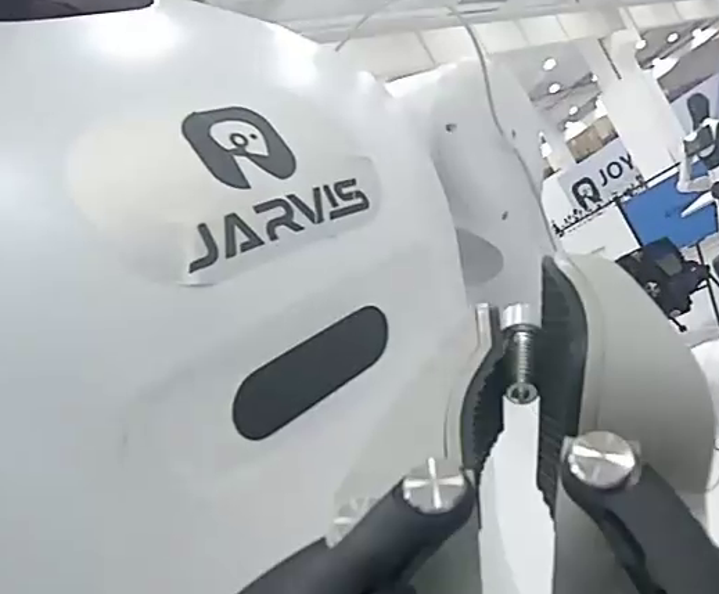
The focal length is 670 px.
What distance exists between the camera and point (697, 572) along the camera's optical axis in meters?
0.068

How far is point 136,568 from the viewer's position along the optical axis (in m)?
0.197

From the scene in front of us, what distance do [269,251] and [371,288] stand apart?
0.046m

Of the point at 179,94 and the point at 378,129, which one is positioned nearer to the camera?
the point at 179,94

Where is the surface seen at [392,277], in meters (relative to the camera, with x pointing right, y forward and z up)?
(0.015, 0.257, 0.008)

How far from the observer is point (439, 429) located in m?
0.100

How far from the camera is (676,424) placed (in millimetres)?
93

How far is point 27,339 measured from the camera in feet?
0.612

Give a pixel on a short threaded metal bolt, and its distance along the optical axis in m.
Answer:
(521, 359), 0.119 m

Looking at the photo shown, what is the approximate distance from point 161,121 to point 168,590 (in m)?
0.142

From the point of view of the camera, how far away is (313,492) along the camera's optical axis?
229 millimetres

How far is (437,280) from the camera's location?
28.3 cm

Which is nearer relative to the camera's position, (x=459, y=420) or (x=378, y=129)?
(x=459, y=420)

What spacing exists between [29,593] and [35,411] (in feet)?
0.162

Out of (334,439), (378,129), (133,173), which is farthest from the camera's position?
(378,129)

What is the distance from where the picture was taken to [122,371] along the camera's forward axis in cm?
19.3

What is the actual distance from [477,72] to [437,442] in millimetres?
361

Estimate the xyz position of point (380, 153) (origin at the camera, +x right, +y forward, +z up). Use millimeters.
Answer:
(11, 272, 59)
